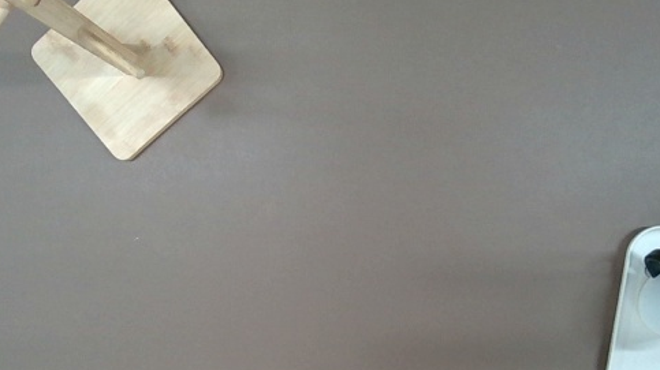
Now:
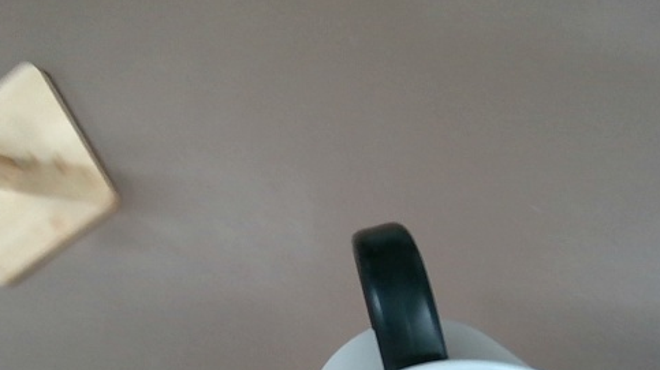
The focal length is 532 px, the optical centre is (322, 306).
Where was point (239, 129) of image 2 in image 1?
[321, 2]
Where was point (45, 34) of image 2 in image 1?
out of view
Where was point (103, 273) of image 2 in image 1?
[217, 138]
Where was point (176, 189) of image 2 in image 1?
[273, 58]
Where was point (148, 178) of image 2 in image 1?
[247, 51]
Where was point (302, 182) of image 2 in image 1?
[377, 42]
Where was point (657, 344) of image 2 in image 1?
[646, 136]
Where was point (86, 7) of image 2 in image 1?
out of view
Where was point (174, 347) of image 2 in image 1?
[286, 190]
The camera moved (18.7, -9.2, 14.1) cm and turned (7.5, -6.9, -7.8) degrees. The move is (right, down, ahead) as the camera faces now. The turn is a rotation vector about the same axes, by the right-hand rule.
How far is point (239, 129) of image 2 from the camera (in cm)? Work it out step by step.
Match in image 1: (321, 2)
Lens distortion: small
With the camera's turn undone = (321, 2) rotated by (-7.5, 6.9, 7.8) degrees = (418, 92)
Disparity in x = 418 - 239 = 179 px
Pixels from centre = 418 - 322 = 96 px
Depth = (focal length * move right - pixels from centre * move ahead) / disparity = (532 * 18.7 - 96 * 14.1) / 179 = (9948.4 - 1353.6) / 179 = 8594.8 / 179 = 48.0 cm
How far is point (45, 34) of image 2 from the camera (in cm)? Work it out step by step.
Match in image 1: out of view, so can't triangulate
Depth by eye: about 50.5 cm
